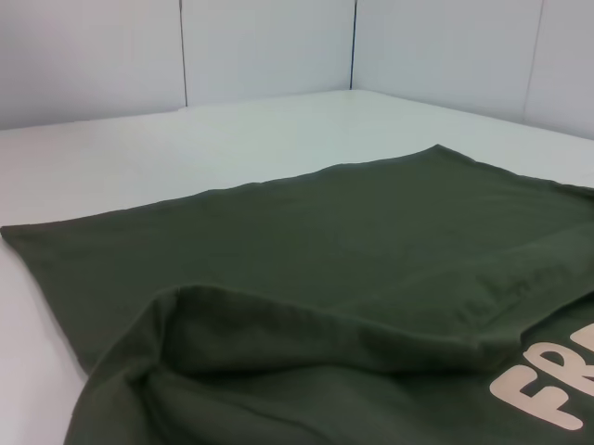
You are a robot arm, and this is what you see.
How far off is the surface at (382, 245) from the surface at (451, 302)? 4.0 inches
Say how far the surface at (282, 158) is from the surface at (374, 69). 21.1 inches
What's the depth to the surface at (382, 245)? 18.5 inches
